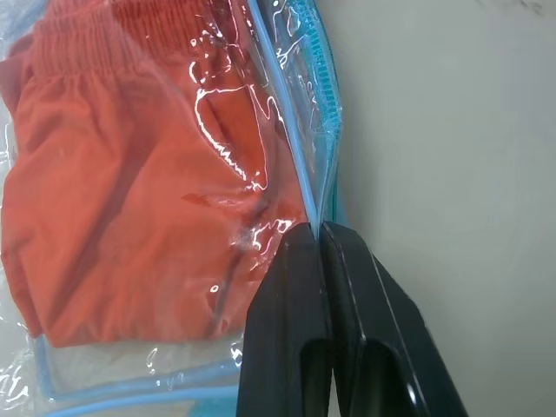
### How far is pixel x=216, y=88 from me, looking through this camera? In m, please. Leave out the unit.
0.125

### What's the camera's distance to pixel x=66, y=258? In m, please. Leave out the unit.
0.140

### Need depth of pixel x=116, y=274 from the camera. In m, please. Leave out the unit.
0.136

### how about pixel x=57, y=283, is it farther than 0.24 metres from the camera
No.

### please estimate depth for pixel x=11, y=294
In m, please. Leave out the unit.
0.153

